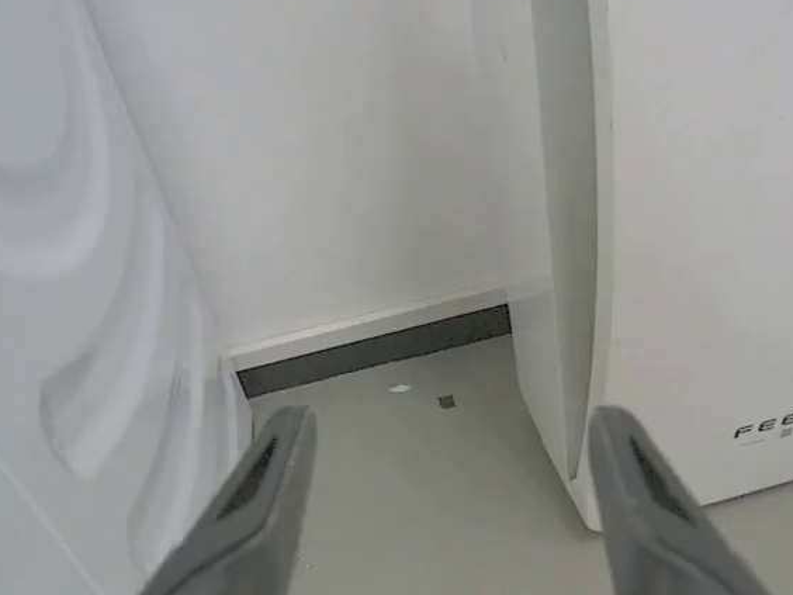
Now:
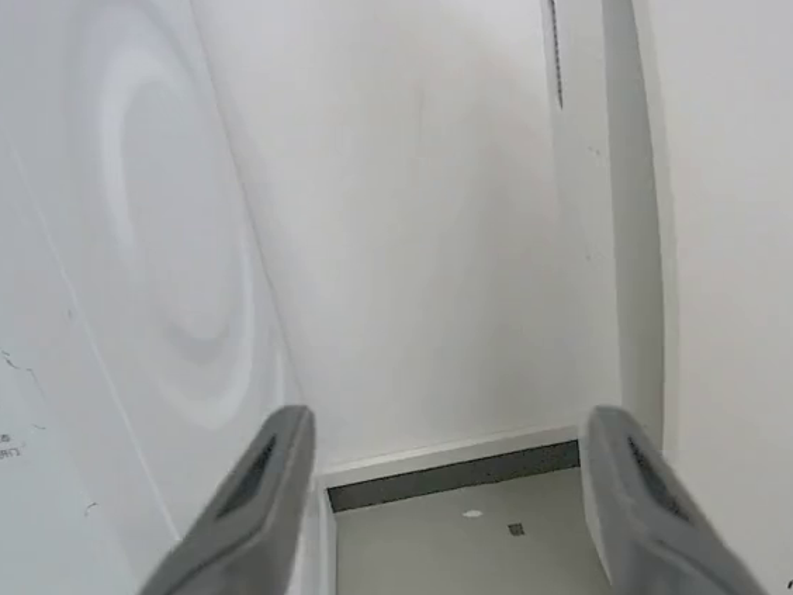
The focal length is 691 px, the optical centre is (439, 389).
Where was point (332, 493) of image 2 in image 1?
[242, 376]
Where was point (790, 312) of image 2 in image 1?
[746, 101]
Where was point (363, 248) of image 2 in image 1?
[247, 84]
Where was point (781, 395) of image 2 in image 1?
[732, 211]
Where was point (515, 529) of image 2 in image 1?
[445, 402]
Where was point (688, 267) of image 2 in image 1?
[621, 40]
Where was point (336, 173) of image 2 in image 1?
out of view
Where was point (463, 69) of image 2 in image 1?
out of view
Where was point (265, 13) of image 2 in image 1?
out of view
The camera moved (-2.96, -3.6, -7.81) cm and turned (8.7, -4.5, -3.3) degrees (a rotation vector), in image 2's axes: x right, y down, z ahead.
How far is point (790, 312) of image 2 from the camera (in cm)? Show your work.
In image 1: (746, 101)
Lens distortion: small
Without the rotation = (746, 101) rotated by (-8.7, 4.5, 3.3) degrees = (810, 228)
Shift in y = 228 - 312 = -84 px
Pixels from centre = 228 - 389 = -161 px
Depth = (focal length * move down - pixels from centre * move ahead) / shift = (691 * (-3.6) - (-161) * (-7.81)) / (-84) = (-2487.6 - 1257.41) / (-84) = -3745.01 / (-84) = 44.6 cm
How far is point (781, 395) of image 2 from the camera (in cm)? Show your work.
In image 1: (732, 211)
Lens distortion: small
Without the rotation = (732, 211) rotated by (-8.7, 4.5, 3.3) degrees = (797, 334)
Shift in y = 334 - 395 = -61 px
Pixels from centre = 334 - 389 = -55 px
Depth = (focal length * move down - pixels from centre * move ahead) / shift = (691 * (-3.6) - (-55) * (-7.81)) / (-61) = (-2487.6 - 429.55) / (-61) = -2917.15 / (-61) = 47.8 cm
